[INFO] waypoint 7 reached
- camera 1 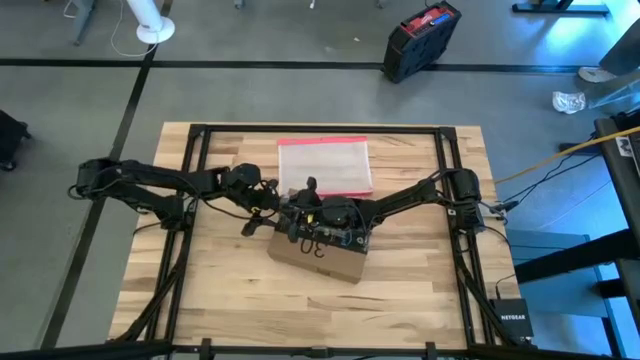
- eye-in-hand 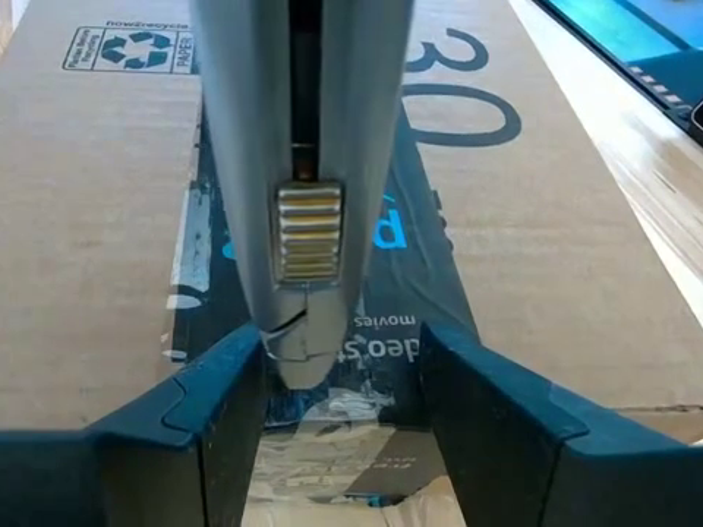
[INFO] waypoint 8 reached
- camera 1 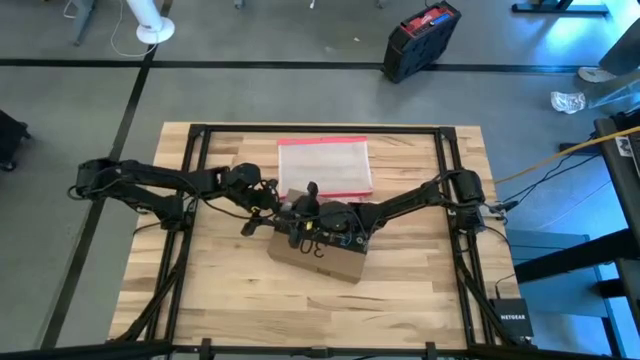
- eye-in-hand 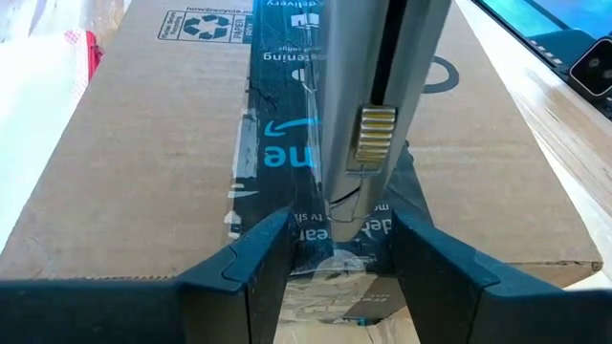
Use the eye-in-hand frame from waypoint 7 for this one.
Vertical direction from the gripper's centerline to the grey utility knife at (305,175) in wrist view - up
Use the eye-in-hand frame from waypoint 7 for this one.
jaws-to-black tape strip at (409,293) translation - right 1.9 centimetres, up 0.9 centimetres, forward 1.3 centimetres
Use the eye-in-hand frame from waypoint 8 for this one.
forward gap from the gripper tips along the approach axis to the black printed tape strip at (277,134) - 3.2 centimetres
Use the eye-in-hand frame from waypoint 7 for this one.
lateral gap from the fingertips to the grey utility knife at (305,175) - left 0.8 centimetres
